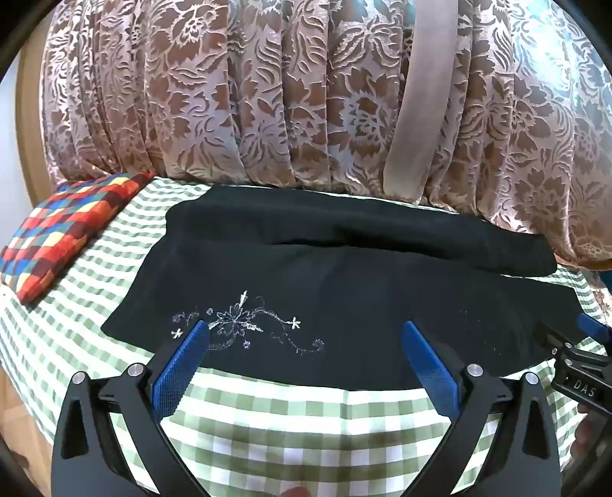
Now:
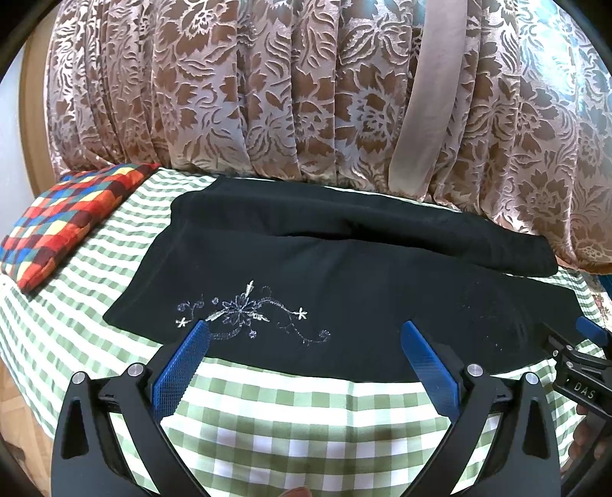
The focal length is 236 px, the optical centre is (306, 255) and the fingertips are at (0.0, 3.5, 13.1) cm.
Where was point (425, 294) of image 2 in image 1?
[420, 301]
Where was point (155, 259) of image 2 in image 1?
[151, 269]
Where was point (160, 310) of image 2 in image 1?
[156, 321]
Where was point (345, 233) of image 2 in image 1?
[340, 240]
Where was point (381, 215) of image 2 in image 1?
[377, 220]
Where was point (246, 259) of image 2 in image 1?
[240, 268]
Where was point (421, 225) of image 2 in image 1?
[417, 229]
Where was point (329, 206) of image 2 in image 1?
[324, 213]
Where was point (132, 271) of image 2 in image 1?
[129, 282]
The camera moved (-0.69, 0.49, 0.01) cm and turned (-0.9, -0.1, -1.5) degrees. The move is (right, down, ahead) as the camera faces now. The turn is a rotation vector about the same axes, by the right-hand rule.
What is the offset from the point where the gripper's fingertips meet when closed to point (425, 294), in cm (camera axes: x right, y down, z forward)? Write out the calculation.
Same point in image 1: (420, 301)
Lens distortion: too large to triangulate
Depth ~ 23.6 cm
Right of the camera ~ 13.2 cm
Down from the camera ~ 4.3 cm
From the fingertips = (right, down, depth) - fingertips = (13.2, 4.3, 23.6) - (0.0, 3.5, 13.1) = (13.2, 0.8, 10.5) cm
Is that point where the fingertips would close? no
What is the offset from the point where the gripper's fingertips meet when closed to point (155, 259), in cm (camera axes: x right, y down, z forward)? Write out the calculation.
Same point in image 1: (151, 269)
Lens distortion: too large to triangulate
Depth ~ 24.7 cm
Right of the camera ~ -18.4 cm
Down from the camera ~ 0.4 cm
From the fingertips = (right, down, depth) - fingertips = (-18.4, 0.4, 24.7) - (0.0, 3.5, 13.1) = (-18.4, -3.1, 11.6) cm
Is that point where the fingertips would close? no
